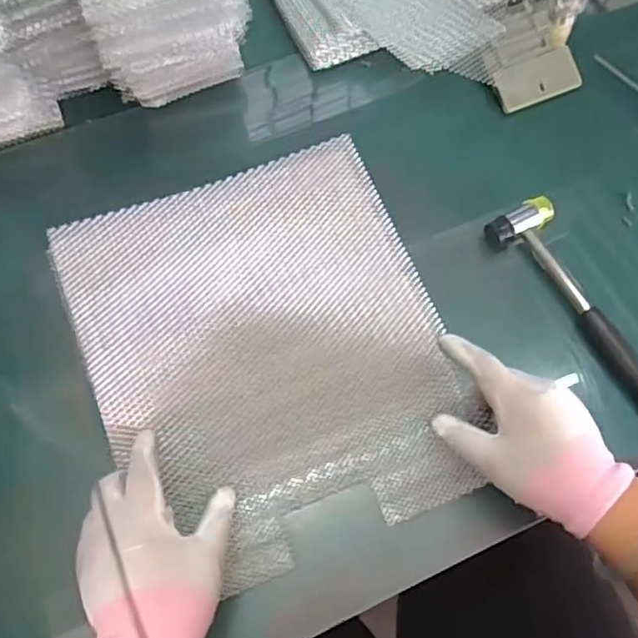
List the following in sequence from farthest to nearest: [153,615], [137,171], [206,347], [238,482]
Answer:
[137,171]
[206,347]
[238,482]
[153,615]

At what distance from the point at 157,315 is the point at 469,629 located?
466 millimetres

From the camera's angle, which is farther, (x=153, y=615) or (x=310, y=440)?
(x=310, y=440)

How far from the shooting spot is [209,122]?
0.730m

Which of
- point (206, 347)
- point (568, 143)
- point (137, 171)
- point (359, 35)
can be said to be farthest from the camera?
point (568, 143)

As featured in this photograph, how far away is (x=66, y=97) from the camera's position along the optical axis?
2.024 feet

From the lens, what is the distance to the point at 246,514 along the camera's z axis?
46.8cm

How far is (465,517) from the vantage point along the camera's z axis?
51.8 centimetres

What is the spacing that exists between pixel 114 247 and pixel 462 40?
1.203ft

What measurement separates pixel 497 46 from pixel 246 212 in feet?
0.960

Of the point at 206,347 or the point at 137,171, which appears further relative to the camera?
the point at 137,171

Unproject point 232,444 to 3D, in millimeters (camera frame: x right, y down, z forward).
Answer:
(-68, 99, 492)

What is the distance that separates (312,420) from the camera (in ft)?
1.663

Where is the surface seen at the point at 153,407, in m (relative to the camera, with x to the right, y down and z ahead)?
(-0.127, 0.069, 0.492)

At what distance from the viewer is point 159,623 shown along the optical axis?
382 millimetres

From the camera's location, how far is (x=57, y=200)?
748 millimetres

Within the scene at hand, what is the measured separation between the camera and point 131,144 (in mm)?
768

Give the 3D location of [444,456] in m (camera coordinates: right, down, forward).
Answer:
(0.097, 0.106, 0.474)

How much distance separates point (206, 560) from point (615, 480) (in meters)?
0.279

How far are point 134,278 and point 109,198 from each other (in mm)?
285

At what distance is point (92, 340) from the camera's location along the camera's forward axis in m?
0.502

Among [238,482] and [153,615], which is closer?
[153,615]

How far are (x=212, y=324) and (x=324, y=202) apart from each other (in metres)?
0.150
